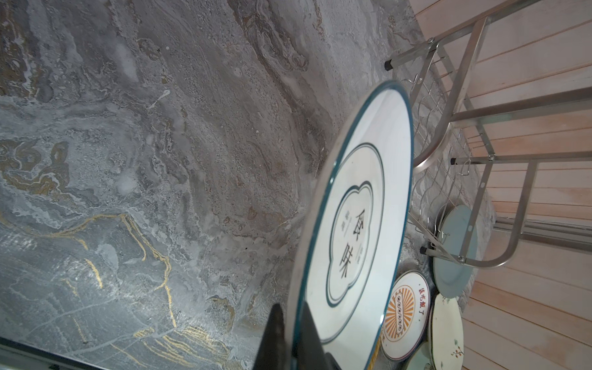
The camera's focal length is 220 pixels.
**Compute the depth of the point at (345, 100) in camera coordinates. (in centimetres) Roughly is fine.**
37cm

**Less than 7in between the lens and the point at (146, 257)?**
no

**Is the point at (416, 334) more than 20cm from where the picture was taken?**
yes

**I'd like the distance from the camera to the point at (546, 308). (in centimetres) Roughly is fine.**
62cm

